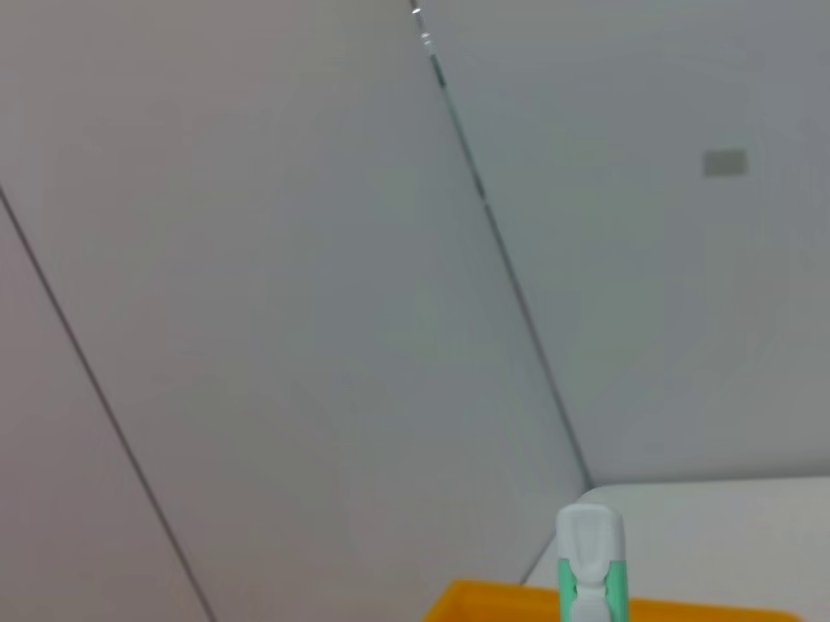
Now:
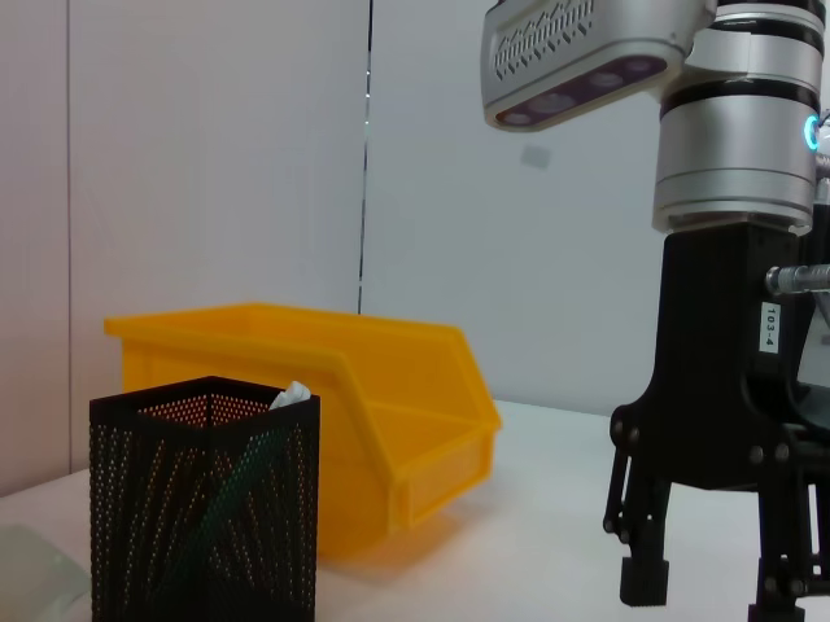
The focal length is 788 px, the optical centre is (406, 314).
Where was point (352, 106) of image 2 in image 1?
[444, 194]
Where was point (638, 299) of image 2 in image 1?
out of view
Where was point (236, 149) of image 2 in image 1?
[336, 351]
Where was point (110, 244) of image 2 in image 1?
[239, 584]
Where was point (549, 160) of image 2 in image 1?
[728, 175]
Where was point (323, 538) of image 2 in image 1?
out of view
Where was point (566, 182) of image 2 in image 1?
[763, 196]
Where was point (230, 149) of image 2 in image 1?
[329, 358]
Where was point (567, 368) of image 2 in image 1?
out of view
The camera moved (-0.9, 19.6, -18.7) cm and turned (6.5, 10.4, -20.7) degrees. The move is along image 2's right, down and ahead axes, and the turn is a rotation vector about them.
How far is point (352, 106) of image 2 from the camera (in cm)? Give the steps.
Same point in image 1: (444, 194)
Lens distortion: small
With the camera's turn undone = (444, 194) rotated by (-6.5, -10.4, 20.7) degrees = (328, 278)
Disparity in y = 278 - 106 = 172 px
Pixels from centre = 278 - 314 = -36 px
Depth = (focal length * move down - pixels from centre * move ahead) / disparity = (788 * 19.6 - (-36) * (-18.7)) / 172 = (15444.8 - 673.2) / 172 = 14771.6 / 172 = 85.9 cm
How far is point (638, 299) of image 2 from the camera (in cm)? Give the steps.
Same point in image 1: out of view, so can't triangulate
Depth ≈ 79.9 cm
